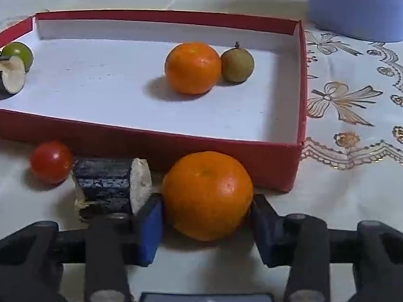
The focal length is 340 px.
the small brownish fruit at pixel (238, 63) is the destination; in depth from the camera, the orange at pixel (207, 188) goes farther
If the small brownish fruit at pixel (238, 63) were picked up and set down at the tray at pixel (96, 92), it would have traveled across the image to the left.
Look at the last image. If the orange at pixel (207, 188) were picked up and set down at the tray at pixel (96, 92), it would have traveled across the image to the left.
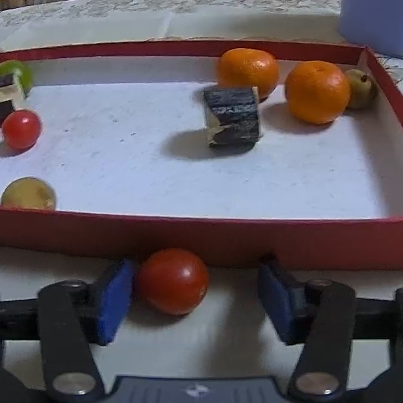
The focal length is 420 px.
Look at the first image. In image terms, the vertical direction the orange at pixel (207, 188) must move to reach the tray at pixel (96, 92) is up.
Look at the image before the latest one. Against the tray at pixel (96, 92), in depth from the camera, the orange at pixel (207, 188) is closer.
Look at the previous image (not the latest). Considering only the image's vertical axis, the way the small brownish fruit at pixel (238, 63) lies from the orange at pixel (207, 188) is up.
